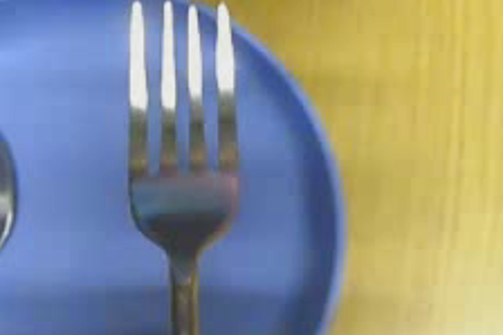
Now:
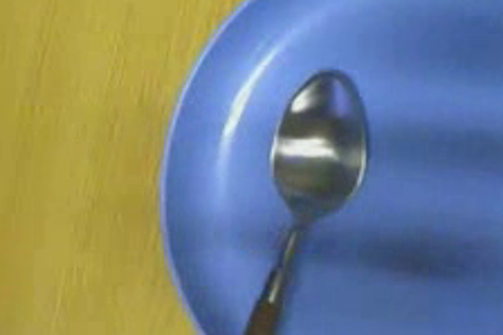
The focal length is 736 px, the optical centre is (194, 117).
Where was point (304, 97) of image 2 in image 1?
out of view
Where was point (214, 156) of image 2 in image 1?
out of view
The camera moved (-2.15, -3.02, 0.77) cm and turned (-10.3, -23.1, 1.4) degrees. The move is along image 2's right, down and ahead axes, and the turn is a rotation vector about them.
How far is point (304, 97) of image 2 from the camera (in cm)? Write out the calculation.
In image 1: out of view, so can't triangulate
Depth by eye ≈ 29.9 cm
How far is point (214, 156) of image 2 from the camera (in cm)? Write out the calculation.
In image 1: out of view, so can't triangulate
Depth by eye ≈ 31.5 cm
